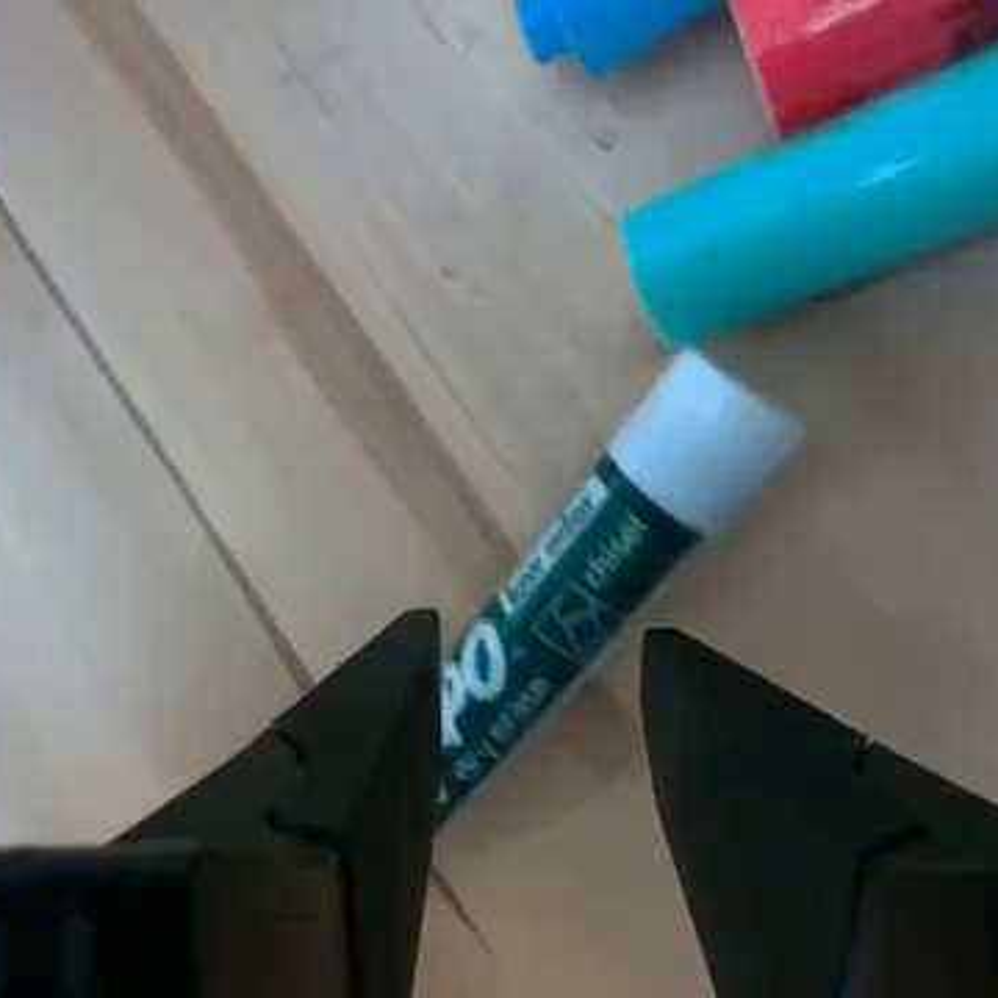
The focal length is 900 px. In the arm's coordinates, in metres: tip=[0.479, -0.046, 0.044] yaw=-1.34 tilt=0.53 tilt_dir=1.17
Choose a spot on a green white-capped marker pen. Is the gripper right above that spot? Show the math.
Green white-capped marker pen: at (589, 600)
Spot straight below the gripper: (573, 645)
Offset right in the picture ≈ 0.003 m
Offset up in the picture ≈ 0.007 m
Picture right, in the arm's axes = (cos(yaw), sin(yaw)) = (cos(-1.34), sin(-1.34)) = (0.229, -0.973)
Picture up, in the arm's axes = (-sin(yaw), cos(yaw)) = (0.973, 0.229)
Move = offset right × picture right + offset up × picture up = 0.003 × (0.229, -0.973) + 0.007 × (0.973, 0.229) = (0.007, -0.001) m
New position = tip + move = (0.479, -0.046) + (0.007, -0.001) = (0.486, -0.047) m
Distance to move = √(0.007² + (-0.001)²) = 0.007 m
Lined up (within 0.02 m)? 0.007 < 0.02, so yes
